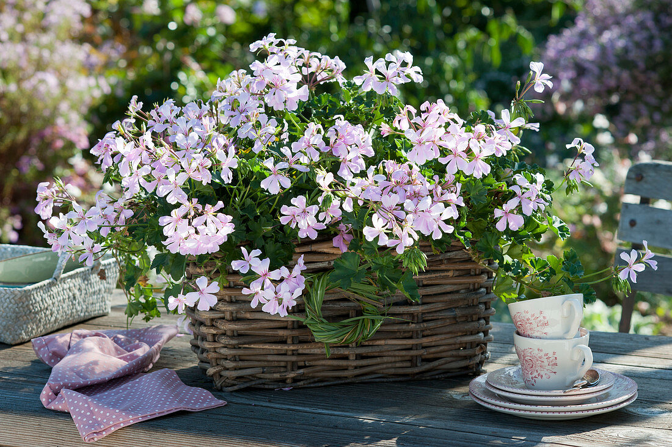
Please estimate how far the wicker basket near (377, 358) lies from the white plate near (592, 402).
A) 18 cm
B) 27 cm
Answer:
B)
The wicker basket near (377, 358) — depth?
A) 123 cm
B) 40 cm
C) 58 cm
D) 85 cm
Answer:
A)
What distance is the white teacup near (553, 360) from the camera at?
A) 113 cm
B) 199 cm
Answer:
A)
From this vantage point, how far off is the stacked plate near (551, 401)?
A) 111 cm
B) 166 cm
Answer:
A)
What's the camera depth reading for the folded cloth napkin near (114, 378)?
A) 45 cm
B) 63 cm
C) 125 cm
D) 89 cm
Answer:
C)
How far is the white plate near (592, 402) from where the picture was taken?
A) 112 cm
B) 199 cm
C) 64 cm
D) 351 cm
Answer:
A)
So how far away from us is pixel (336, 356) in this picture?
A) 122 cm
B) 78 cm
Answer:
A)
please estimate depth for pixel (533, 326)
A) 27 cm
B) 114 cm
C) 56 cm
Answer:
B)
